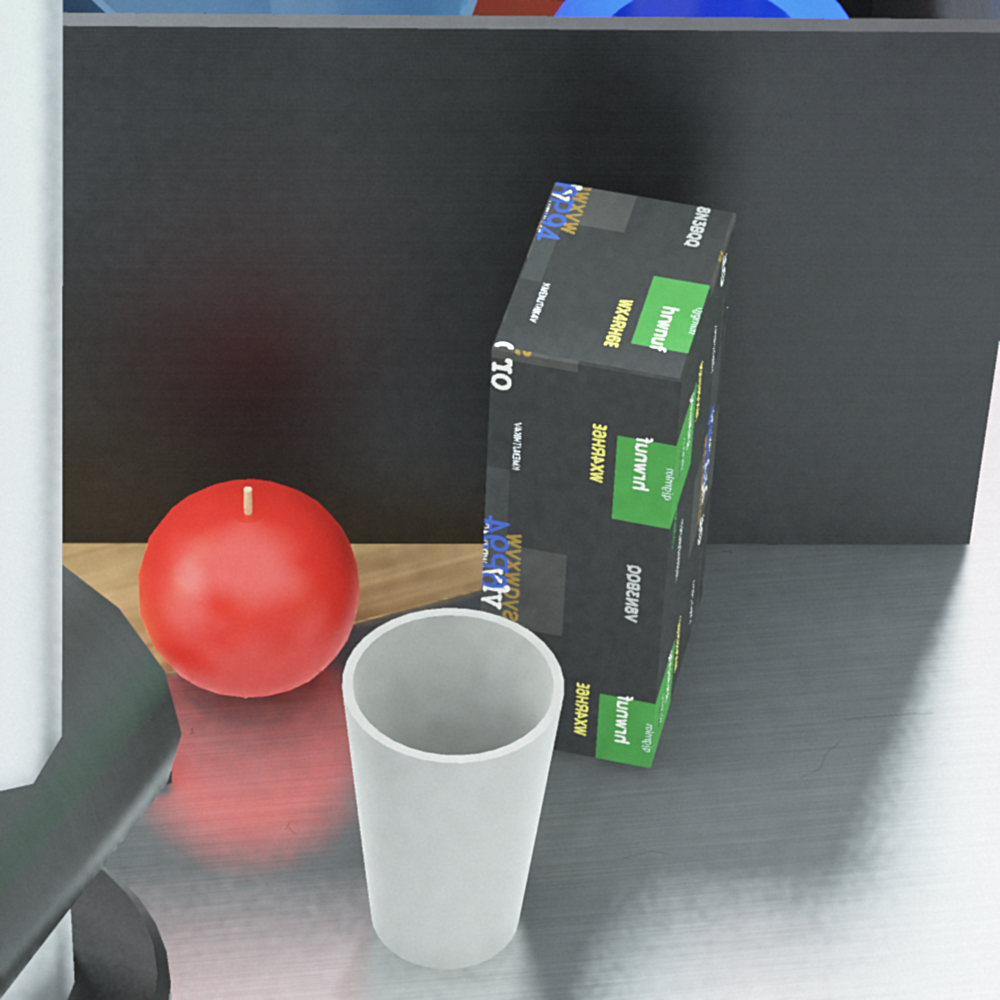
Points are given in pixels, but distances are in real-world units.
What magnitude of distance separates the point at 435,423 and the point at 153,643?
126 millimetres

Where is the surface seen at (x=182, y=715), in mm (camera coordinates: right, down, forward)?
(-106, 72, 1385)

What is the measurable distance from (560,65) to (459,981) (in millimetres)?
292

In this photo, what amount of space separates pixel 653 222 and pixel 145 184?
0.167 meters

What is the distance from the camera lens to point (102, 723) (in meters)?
1.181

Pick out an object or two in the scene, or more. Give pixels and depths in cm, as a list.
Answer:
- cup (449, 807): 124.4 cm

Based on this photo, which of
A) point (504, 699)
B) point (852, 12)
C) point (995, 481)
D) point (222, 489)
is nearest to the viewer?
point (504, 699)

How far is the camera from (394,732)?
129.4 centimetres

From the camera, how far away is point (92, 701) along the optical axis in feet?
3.871

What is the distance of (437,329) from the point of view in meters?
1.387

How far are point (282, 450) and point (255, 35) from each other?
0.174 metres

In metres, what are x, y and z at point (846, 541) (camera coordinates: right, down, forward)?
(0.122, 0.015, 1.458)

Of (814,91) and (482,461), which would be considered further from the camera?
(482,461)

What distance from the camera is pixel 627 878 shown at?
4.381 feet

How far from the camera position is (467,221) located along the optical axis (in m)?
1.357

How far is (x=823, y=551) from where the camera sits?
1457mm

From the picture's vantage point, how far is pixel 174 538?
4.457 ft
